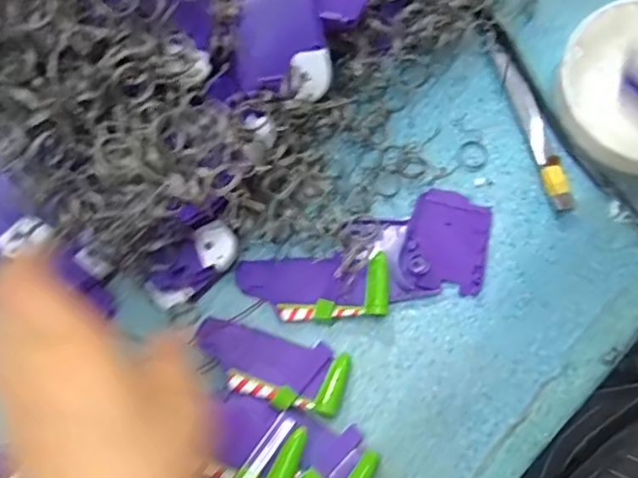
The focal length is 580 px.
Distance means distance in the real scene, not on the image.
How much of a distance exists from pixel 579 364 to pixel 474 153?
0.465ft

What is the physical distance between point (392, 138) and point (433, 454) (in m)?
0.193

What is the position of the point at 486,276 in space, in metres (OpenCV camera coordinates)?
(0.100, 0.023, 0.345)

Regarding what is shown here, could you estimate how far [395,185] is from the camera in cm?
36.8

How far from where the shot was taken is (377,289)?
1.083ft

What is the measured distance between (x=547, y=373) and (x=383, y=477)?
0.366 ft

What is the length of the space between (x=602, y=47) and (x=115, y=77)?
0.282 m

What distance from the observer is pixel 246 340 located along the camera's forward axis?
0.334 metres

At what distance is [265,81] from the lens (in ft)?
1.077

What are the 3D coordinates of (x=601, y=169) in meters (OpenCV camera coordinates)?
(0.168, -0.040, 0.347)

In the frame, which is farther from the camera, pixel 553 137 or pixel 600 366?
pixel 553 137

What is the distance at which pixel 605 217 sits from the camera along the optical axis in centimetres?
34.5

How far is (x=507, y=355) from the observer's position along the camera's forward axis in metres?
0.332

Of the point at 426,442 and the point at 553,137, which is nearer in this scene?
the point at 426,442

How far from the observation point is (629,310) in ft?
1.104

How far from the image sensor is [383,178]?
36.9cm

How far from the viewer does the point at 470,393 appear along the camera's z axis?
32.6cm

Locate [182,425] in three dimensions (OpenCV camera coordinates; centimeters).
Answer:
(-5.1, 6.9, 20.9)

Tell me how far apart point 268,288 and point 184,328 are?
0.182 feet

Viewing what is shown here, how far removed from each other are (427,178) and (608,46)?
0.133 metres
